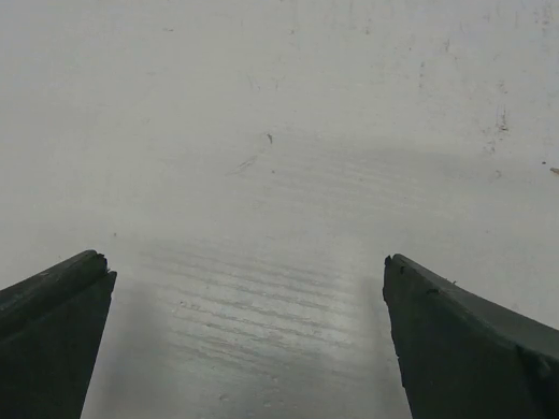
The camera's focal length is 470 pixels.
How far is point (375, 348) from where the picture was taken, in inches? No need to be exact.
It's roughly 7 in from the lens.
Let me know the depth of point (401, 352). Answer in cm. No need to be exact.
Roughly 13 cm.
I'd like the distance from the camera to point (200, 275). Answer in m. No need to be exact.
Depth: 0.18 m.
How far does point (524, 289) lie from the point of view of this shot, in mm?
Roughly 175 mm from the viewpoint.
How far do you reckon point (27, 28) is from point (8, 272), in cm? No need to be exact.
Best guess: 12 cm.
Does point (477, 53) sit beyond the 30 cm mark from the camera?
no
